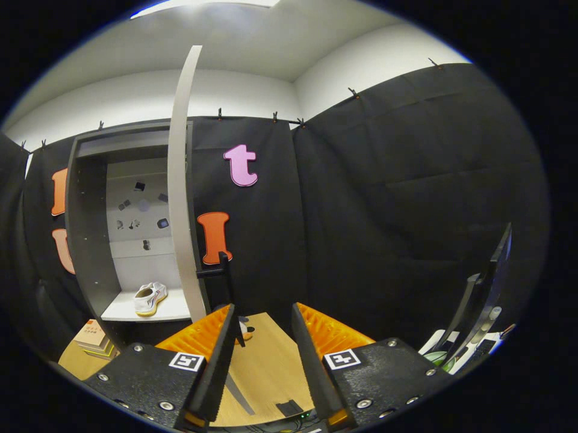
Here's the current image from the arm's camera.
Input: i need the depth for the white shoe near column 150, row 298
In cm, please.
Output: 44.3 centimetres
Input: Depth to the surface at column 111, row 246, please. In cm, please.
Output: 53.8 centimetres
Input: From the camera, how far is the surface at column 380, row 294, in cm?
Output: 83.8 centimetres
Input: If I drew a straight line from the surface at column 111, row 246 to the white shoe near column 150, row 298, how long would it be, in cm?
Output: 33.2 centimetres
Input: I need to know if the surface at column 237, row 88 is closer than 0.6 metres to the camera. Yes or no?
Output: No
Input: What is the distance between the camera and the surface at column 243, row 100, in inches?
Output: 49.2 inches
